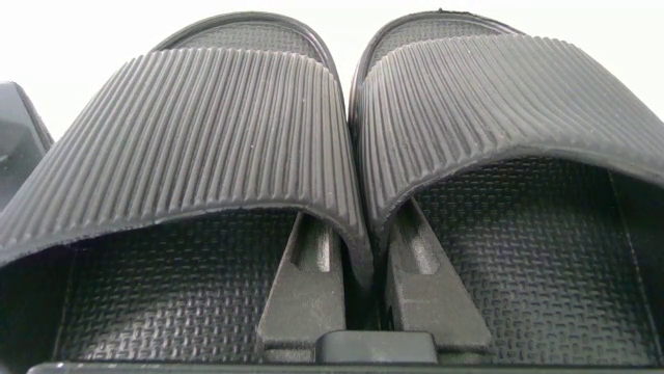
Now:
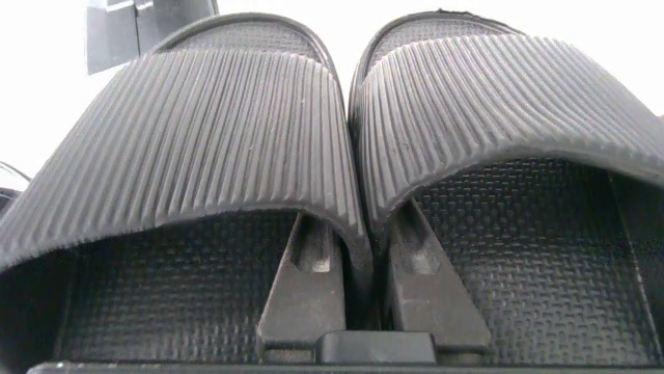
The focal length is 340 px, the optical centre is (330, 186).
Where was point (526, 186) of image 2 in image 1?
moved
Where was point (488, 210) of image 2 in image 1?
moved
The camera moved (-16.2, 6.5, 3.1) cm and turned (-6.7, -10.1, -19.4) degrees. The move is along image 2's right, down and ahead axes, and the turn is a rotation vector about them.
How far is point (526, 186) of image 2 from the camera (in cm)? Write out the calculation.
In image 1: it moved, so can't triangulate
Depth by eye: about 11.6 cm
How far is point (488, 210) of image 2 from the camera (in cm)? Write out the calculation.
In image 1: it moved, so can't triangulate
Depth by eye: about 11.3 cm
